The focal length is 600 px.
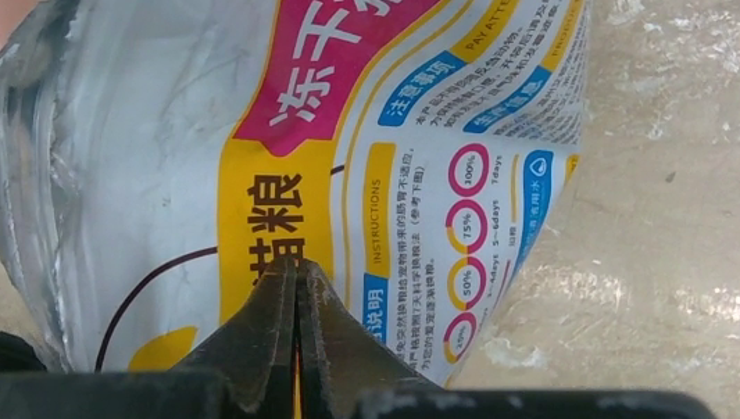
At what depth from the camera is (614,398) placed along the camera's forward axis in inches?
1.38

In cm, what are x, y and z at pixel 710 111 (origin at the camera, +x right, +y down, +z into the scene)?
(16.4, -4.8, 31.0)

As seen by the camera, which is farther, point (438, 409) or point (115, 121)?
point (115, 121)

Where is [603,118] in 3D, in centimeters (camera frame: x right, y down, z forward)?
(11.9, -4.7, 32.6)

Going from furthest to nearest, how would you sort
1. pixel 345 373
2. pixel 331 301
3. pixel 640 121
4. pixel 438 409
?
pixel 640 121 → pixel 331 301 → pixel 345 373 → pixel 438 409

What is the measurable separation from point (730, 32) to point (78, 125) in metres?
0.30

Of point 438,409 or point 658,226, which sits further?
point 658,226

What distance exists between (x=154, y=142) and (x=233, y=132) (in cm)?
2.0

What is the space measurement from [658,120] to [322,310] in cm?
26.7

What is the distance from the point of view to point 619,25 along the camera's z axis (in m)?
0.31

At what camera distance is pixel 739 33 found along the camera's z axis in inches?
11.77

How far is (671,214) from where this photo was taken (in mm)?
326

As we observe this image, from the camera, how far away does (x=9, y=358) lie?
528mm

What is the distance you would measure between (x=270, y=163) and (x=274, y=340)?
6.7 centimetres

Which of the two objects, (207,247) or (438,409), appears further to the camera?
(207,247)

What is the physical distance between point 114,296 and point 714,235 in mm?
298

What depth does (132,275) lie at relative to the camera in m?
0.14

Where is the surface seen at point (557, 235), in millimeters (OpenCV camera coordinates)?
(102, 14, 347)

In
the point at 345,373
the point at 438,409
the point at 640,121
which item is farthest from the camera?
the point at 640,121

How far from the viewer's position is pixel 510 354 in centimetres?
37.2

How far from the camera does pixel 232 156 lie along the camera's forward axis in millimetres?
144

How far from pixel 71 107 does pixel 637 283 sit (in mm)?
306

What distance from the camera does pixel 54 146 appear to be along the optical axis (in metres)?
0.12
